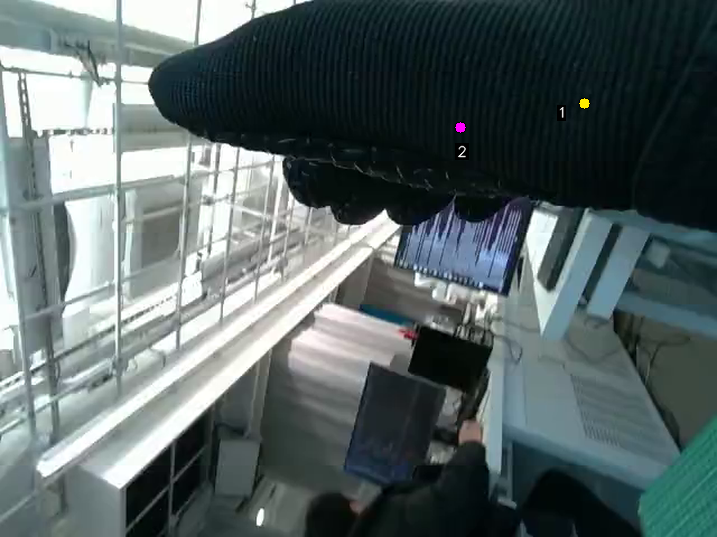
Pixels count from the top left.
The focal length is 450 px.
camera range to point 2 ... 2.3 inches
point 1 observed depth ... 2.1 inches
